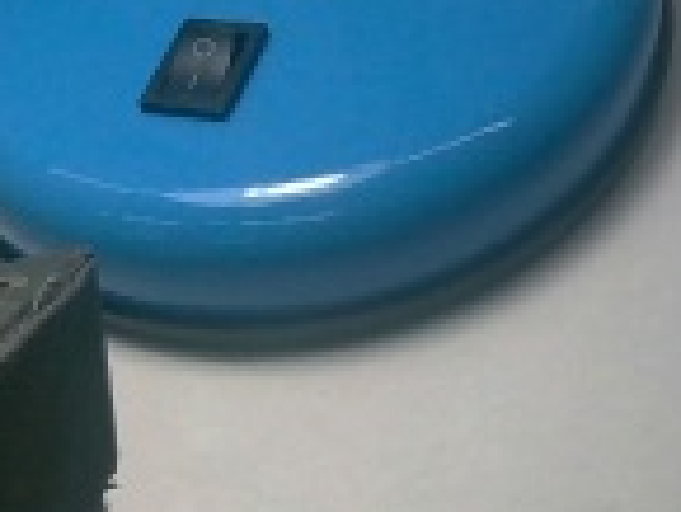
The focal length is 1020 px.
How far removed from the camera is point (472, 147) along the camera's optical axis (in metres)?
0.16

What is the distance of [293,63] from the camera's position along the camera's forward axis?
0.563 ft

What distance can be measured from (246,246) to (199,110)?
25mm

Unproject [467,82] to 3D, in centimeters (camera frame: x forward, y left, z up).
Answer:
(16.4, -2.1, 2.8)

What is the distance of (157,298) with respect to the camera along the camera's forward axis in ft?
0.54

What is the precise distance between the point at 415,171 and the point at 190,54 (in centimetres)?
4.5

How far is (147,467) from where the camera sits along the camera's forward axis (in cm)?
15.9

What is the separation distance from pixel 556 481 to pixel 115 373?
2.91 inches

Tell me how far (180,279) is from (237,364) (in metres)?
0.02

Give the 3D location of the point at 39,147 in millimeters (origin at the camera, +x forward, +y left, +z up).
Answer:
(171, 48, 17)

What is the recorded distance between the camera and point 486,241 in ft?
0.53

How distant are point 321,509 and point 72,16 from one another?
99 mm

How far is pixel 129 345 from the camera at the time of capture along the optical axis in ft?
0.57

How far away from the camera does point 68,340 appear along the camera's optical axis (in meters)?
0.09

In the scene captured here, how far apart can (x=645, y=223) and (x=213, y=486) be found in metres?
0.08

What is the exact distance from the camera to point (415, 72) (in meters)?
0.17

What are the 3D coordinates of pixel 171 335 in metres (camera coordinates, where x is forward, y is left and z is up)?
(0.171, 0.028, -0.013)

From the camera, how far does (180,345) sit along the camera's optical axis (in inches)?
6.76
